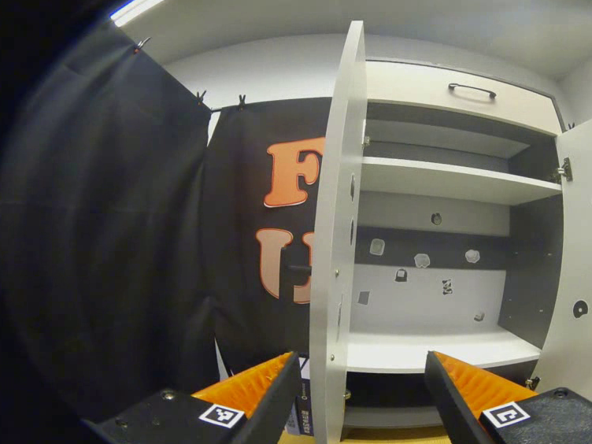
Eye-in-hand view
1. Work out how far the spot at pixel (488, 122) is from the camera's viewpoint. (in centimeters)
40 centimeters
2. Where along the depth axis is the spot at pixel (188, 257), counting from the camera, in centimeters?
93 centimeters
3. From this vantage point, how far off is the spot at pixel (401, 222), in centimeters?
72 centimeters
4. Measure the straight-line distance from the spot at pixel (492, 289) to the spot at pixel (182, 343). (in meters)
1.17 meters
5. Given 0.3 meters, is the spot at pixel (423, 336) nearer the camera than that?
no
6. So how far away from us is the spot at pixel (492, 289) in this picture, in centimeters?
59 centimeters
